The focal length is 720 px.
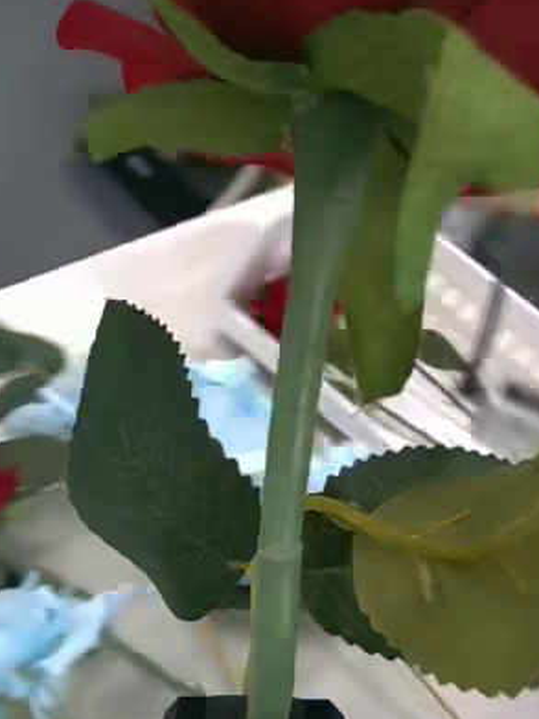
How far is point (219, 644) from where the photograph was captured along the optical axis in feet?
1.401

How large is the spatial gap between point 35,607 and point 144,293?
0.395 metres

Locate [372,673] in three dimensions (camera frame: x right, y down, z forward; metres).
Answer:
(0.066, 0.203, 0.464)

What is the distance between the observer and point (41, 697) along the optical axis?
26.7 centimetres

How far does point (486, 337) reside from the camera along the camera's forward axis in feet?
2.562

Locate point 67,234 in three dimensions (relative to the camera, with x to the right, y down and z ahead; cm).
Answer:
(-55.4, -34.3, 196.8)

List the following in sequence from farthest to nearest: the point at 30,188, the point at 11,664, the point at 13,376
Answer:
1. the point at 30,188
2. the point at 13,376
3. the point at 11,664

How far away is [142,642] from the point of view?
40.5 cm

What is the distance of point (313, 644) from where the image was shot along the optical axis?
1.505 feet

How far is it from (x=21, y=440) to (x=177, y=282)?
329 mm

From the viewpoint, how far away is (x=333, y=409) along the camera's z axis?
599mm

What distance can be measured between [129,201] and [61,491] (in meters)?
1.911

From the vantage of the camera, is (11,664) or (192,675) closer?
(11,664)

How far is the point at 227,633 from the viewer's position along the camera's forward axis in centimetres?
43.5

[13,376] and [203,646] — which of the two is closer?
[203,646]

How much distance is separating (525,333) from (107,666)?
1.824 feet

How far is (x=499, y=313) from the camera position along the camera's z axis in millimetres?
770

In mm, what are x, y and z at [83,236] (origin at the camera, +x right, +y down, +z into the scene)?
(-515, -343, 1994)

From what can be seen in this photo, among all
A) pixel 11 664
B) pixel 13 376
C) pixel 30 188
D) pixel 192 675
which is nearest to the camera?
pixel 11 664

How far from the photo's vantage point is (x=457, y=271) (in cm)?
77.9

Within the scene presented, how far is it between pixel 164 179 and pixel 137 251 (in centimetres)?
155.9

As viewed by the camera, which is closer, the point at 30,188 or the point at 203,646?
the point at 203,646

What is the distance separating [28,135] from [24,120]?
0.279 feet
